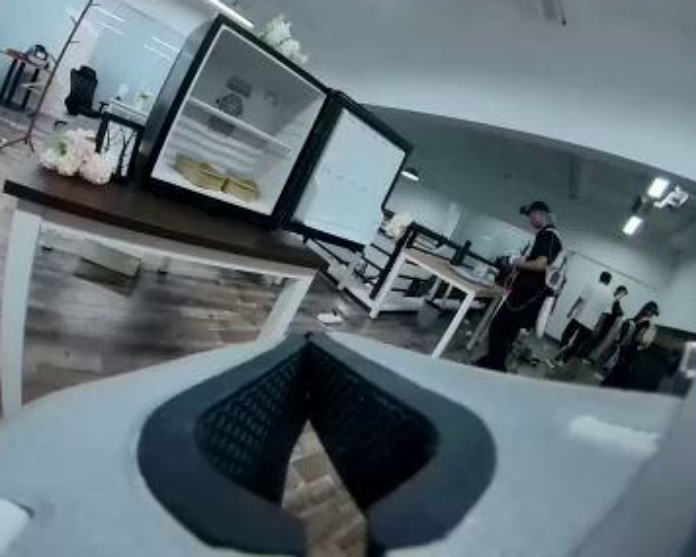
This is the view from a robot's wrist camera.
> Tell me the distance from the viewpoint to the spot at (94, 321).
42.6 in.
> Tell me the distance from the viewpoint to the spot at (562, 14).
70.3 in.
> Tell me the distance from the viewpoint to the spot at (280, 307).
37.2 in.
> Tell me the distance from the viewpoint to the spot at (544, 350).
180.9 in.
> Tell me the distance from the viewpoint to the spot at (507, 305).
113.4 in.
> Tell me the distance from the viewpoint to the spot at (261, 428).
3.6 in.
